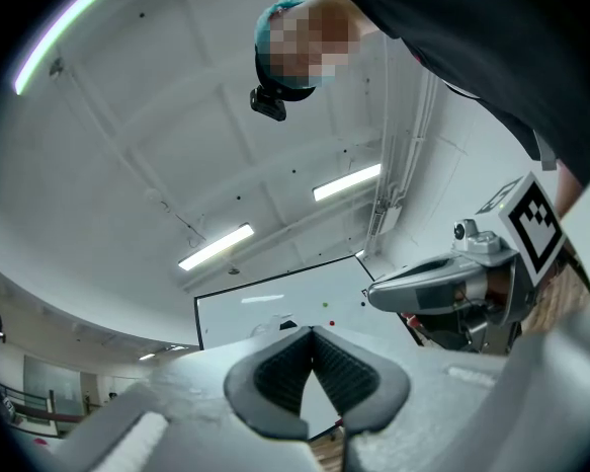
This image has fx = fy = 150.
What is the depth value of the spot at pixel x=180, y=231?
246.1 cm

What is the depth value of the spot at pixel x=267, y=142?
218.7 cm

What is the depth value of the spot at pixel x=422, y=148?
235.5 cm

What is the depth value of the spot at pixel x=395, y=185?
297.7 cm

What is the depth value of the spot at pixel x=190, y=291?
347.4 cm

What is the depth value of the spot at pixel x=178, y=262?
197.2 cm

